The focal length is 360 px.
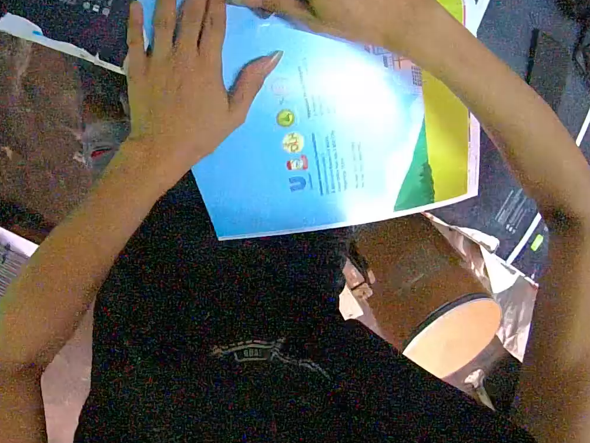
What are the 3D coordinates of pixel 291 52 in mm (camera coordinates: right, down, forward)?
(2, -147, 294)

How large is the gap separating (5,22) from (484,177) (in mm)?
549

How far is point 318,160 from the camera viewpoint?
35.0cm

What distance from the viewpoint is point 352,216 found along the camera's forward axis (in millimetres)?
396

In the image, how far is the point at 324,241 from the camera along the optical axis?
44.4 centimetres

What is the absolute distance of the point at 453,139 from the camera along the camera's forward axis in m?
0.363

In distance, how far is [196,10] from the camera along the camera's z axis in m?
0.246

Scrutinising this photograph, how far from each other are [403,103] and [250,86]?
0.154m

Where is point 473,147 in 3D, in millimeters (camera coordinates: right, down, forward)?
(213, -80, 377)

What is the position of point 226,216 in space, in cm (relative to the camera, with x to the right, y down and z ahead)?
(-7.3, -0.6, 37.9)

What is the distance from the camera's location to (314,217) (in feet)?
1.282

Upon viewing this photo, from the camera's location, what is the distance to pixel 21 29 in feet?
0.726

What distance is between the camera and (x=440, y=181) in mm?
389

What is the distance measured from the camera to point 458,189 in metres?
0.402
